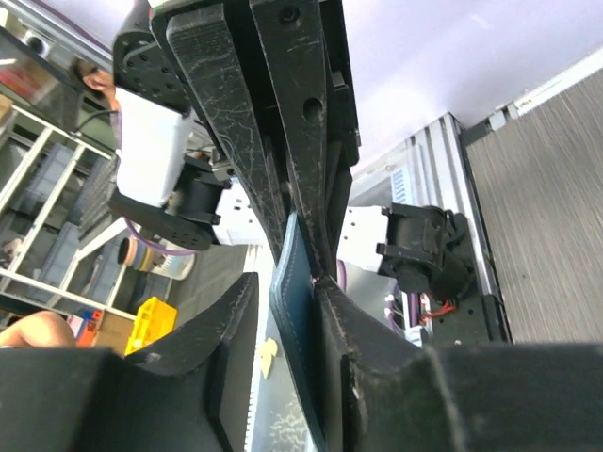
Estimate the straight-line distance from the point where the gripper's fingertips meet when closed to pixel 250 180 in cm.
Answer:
4.1

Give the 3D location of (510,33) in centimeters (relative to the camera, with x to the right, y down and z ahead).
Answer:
(29.4, -27.2, 58.0)

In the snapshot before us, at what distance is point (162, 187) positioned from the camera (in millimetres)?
419

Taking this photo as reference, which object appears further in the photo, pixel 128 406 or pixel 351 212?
pixel 351 212

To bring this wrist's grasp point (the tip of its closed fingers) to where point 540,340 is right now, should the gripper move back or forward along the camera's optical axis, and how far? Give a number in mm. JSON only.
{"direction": "forward", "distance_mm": 275}

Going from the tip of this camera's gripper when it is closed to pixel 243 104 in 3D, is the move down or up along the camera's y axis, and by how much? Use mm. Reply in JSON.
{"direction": "up", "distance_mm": 65}

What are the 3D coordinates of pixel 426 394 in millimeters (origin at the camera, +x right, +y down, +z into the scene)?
(11, 14, 35)

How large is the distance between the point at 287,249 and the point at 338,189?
7.3 cm

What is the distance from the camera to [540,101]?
0.583m

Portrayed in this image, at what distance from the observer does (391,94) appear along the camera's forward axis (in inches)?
26.69

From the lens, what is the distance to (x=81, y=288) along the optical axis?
11.498 ft

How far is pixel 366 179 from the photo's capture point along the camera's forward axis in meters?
0.795

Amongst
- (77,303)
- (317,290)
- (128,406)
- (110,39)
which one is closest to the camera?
(128,406)

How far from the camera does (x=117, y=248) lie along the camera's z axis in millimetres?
3771

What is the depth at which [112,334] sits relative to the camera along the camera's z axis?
341.9cm

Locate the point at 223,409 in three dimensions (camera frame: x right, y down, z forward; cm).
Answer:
(-1.3, 3.1, 6.8)

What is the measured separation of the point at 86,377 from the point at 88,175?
4492 mm

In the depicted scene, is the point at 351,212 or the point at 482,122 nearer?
the point at 351,212

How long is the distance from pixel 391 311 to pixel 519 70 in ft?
1.356

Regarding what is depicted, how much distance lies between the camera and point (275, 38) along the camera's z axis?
137mm

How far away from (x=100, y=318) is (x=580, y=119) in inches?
145.10

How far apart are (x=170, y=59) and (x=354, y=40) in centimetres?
51.4

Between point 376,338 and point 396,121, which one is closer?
point 376,338

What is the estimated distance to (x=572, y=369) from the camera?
3.3cm

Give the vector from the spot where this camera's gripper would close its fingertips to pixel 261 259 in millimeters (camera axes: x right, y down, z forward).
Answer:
(-89, 60, 820)

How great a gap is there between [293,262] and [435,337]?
1.425 feet

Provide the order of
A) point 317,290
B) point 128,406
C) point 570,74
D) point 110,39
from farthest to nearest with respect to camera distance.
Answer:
point 110,39, point 570,74, point 317,290, point 128,406
